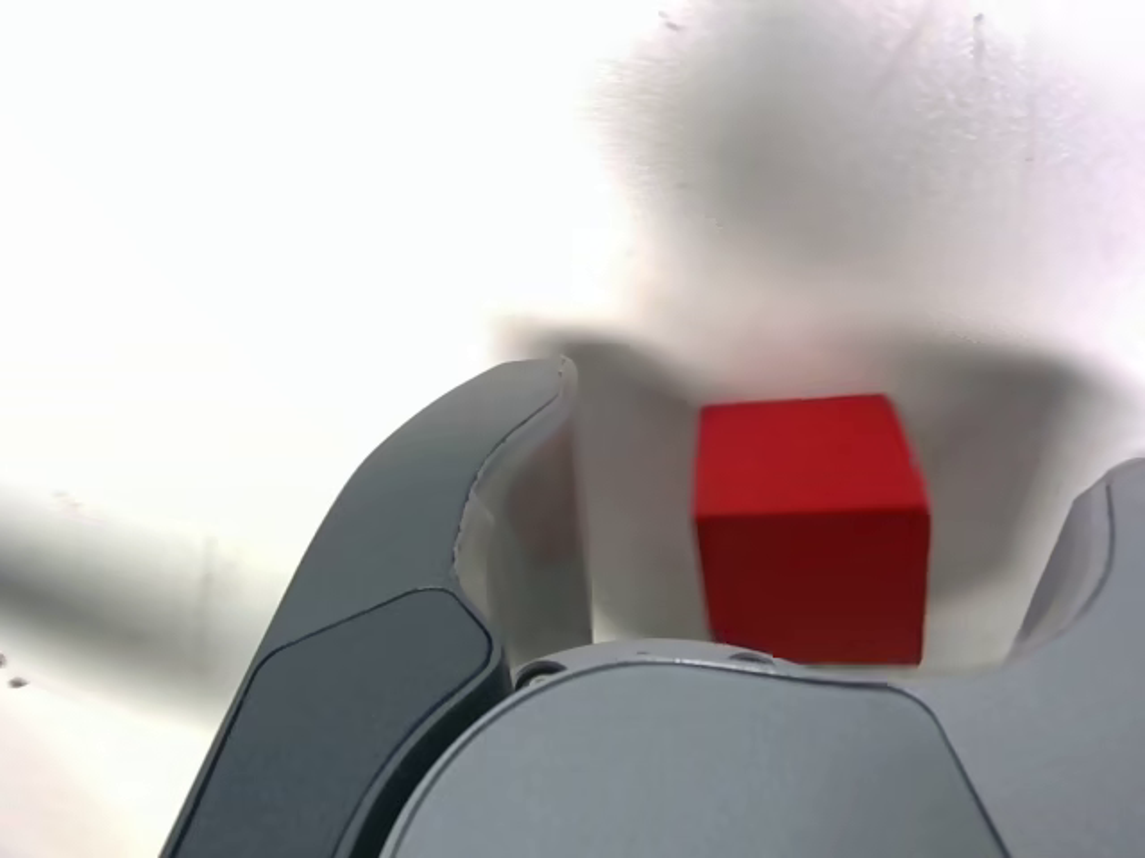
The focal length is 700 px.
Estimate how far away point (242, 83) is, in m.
0.142
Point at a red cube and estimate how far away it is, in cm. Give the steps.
Pixel: (813, 517)
Edges: (696, 529), (929, 529)
Apparent size = 929 - 696 = 233 px
Physical size: about 3.9 cm
Depth = focal length * physical size / apparent size = 700 * 3.9 / 233 = 11.7 cm
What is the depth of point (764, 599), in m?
0.129
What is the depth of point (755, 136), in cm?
12.8
